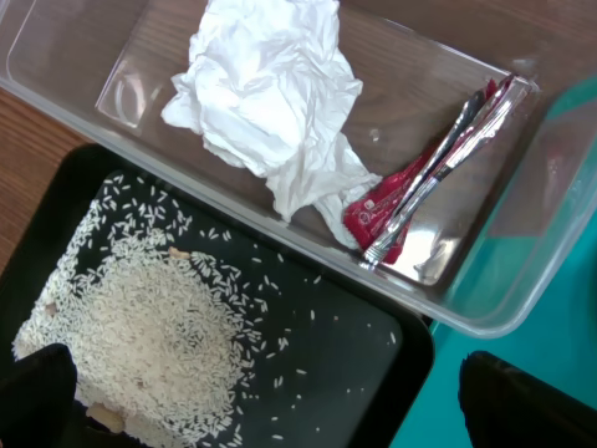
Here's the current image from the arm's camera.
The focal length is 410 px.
| estimated depth of the tub at column 518, row 255 (m) | 0.210 |
| distance camera to the spot at column 295, row 276 (m) | 0.288 |
| estimated depth of the black tray at column 8, row 286 (m) | 0.270 |
| the red wrapper at column 417, row 187 camera depth (m) | 0.251 |
| Euclidean the red wrapper at column 417, row 187–the tub at column 518, row 255 (m) | 0.068 |
| the spot at column 118, row 289 depth (from camera) (m) | 0.293 |
| sensor-to-spot at column 439, row 350 distance (m) | 0.277 |
